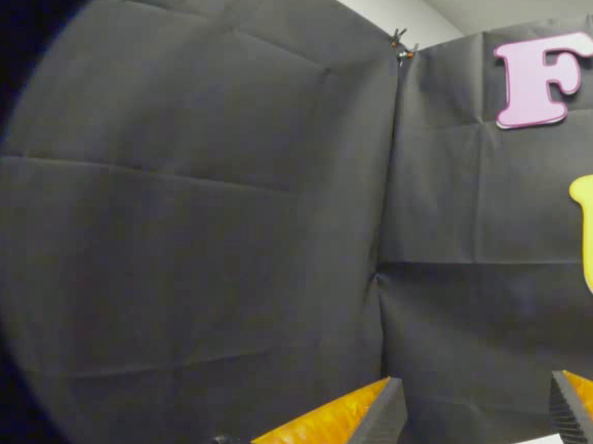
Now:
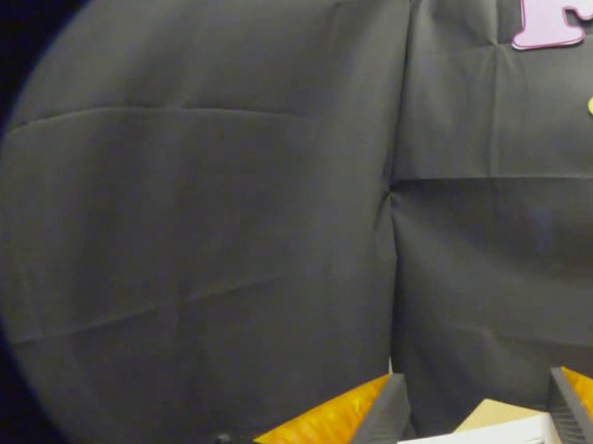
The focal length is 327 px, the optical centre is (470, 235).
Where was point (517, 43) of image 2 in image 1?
[501, 121]
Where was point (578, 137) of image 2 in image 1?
[559, 222]
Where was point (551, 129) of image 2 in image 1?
[533, 214]
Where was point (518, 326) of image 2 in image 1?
[504, 402]
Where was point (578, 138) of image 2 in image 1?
[559, 223]
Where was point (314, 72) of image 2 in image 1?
[304, 145]
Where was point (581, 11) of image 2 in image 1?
[564, 85]
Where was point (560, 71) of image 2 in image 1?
[543, 151]
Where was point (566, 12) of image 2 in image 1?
[550, 86]
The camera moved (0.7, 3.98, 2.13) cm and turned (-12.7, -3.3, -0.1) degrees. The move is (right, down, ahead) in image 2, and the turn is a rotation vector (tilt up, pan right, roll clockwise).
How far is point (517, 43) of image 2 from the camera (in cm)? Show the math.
In image 1: (501, 121)
Lens distortion: too large to triangulate
Estimated depth ≈ 59.1 cm
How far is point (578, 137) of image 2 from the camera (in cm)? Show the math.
In image 1: (559, 222)
Lens distortion: too large to triangulate
Estimated depth ≈ 56.0 cm
